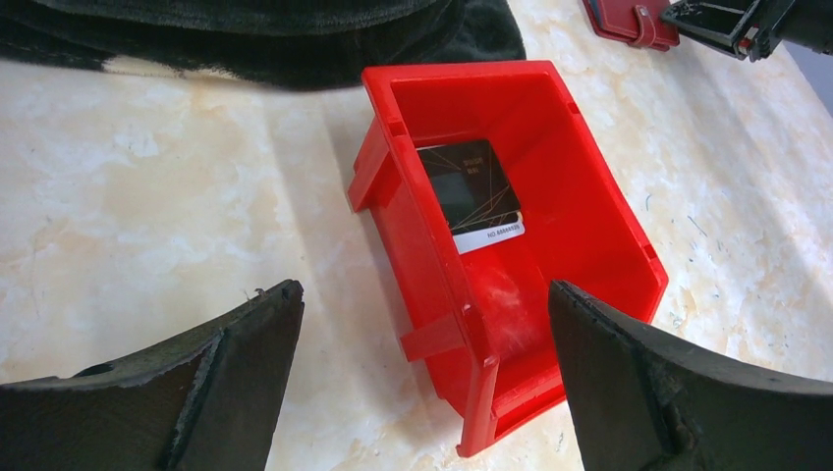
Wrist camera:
<question>In the image, to move the dark red folding card holder at (626, 22) to the red box at (464, 347), is the direction down or up?</question>
<answer>Down</answer>
<question>Would a robot that picked up the dark red folding card holder at (626, 22) and carried it to the red box at (464, 347) need to move it farther from the camera or closer to the camera?</question>
<answer>Closer</answer>
<question>Getting the red box at (464, 347) to the dark red folding card holder at (626, 22) means moving it which way on screen, right or left?</question>
<answer>Right</answer>
